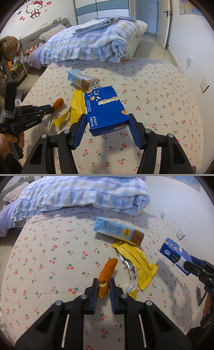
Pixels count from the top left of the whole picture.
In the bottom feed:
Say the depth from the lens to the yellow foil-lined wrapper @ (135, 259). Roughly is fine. 7 inches
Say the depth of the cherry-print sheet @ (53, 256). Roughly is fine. 6 inches
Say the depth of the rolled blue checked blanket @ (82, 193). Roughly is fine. 8 inches
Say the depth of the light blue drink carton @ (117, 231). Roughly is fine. 7 inches
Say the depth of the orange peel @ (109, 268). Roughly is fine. 5 inches
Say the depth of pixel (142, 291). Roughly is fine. 6 inches
